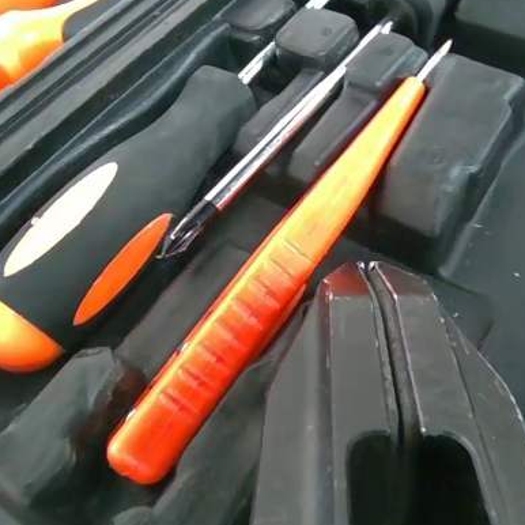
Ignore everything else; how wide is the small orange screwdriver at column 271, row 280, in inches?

0.5

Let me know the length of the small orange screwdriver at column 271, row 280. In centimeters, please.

10.3

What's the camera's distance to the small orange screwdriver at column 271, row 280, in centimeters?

10.0

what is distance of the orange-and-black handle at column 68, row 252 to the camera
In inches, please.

4.2

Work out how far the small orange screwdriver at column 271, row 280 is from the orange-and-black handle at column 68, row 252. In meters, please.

0.041

